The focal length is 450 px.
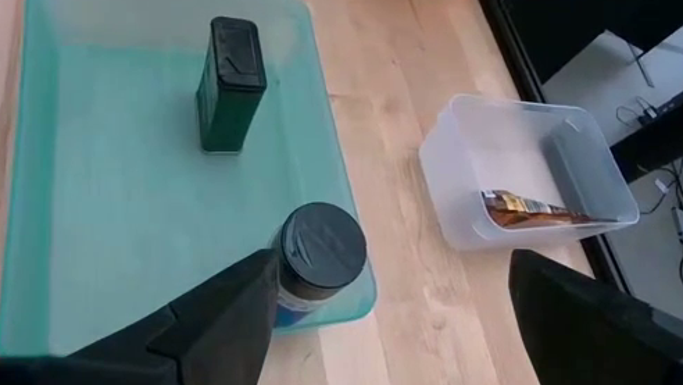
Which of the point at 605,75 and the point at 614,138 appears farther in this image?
the point at 605,75

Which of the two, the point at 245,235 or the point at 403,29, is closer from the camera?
the point at 245,235

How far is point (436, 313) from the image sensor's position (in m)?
0.35

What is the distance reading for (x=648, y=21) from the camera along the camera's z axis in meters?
2.44

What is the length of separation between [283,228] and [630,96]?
108.62 inches

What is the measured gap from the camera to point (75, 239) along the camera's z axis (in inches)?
11.03

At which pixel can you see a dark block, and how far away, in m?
(231,79), 0.275 m

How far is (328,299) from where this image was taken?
8.82 inches

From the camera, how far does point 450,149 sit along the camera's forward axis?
376 millimetres

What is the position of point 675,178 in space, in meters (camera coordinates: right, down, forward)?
(1.683, -0.069, 2.205)

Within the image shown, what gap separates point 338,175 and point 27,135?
0.18 metres

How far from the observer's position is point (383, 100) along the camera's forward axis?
437mm

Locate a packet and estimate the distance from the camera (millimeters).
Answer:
(536, 210), 369 millimeters

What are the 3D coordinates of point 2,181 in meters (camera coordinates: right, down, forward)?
(-0.210, -0.007, 0.279)

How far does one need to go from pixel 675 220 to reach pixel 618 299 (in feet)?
8.13

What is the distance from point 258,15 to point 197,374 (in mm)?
343

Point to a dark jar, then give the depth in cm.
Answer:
(322, 255), 21.3 cm

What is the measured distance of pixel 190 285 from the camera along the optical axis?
0.966 feet

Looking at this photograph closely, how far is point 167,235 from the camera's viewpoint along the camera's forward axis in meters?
0.30

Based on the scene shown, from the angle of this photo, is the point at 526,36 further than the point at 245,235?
Yes
